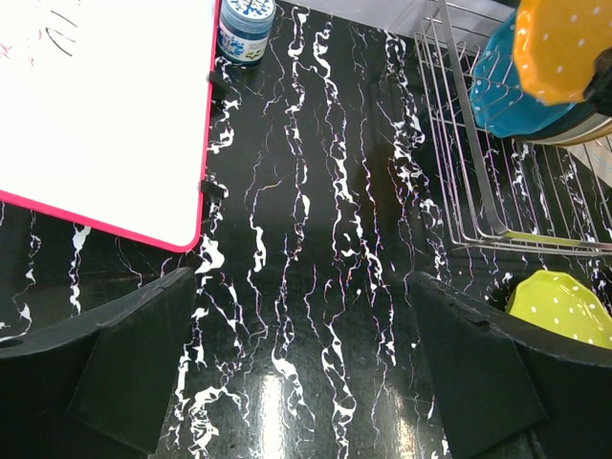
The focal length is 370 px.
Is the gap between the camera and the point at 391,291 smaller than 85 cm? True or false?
true
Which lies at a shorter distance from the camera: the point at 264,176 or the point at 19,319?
The point at 19,319, by the look of it.
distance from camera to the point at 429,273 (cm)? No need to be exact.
That's 48 cm.
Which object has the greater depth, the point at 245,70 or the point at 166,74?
The point at 245,70 is more distant.
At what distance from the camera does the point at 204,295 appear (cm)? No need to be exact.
Close to 38 cm.
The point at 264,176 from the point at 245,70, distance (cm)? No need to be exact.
Around 16 cm.
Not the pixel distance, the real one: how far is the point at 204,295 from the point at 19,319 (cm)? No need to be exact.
Around 16 cm, point to point.
